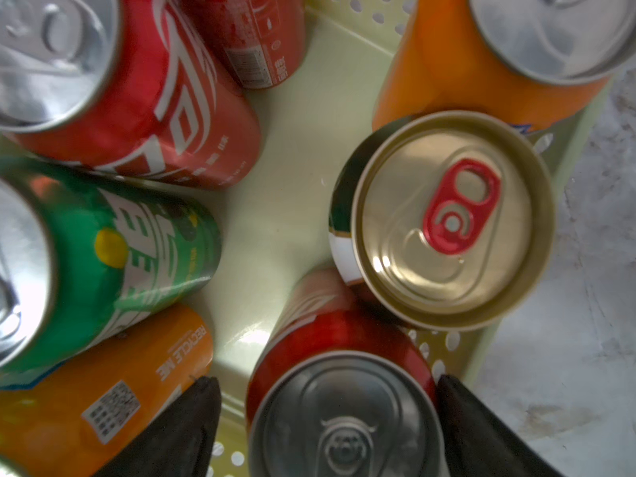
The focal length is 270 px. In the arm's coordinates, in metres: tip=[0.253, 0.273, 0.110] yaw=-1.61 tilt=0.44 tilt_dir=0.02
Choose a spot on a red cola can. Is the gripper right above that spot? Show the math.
Red cola can: pixel (342, 416)
Going straight down, the gripper lands at: (329, 390)
Error right in the image ≈ 0.004 m
Error up in the image ≈ 0.004 m
Image right, in the arm's axes = (cos(yaw), sin(yaw)) = (cos(-1.61), sin(-1.61)) = (-0.039, -0.999)
Image up, in the arm's axes = (-sin(yaw), cos(yaw)) = (0.999, -0.039)
Move = error right · image right + error up · image up = 0.004 · (-0.039, -0.999) + 0.004 · (0.999, -0.039) = (0.004, -0.004) m
Target = tip + move = (0.253, 0.273) + (0.004, -0.004) = (0.257, 0.269) m
Distance to move = √(0.004² + (-0.004)²) = 0.006 m
Lined up (within 0.02 m)? 0.006 < 0.02, so yes
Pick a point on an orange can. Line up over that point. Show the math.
Orange can: pixel (59, 418)
Going straight down, the gripper lands at: (329, 390)
Error right in the image ≈ -0.088 m
Error up in the image ≈ -0.005 m
Image right, in the arm's axes = (cos(yaw), sin(yaw)) = (cos(-1.61), sin(-1.61)) = (-0.039, -0.999)
Image up, in the arm's axes = (-sin(yaw), cos(yaw)) = (0.999, -0.039)
Move = error right · image right + error up · image up = -0.088 · (-0.039, -0.999) + (-0.005) · (0.999, -0.039) = (-0.002, 0.088) m
Target = tip + move = (0.253, 0.273) + (-0.002, 0.088) = (0.251, 0.361) m
Distance to move = √((-0.002)² + 0.088²) = 0.088 m
Already lined up (within 0.02 m)? 0.088 ≥ 0.02, so no
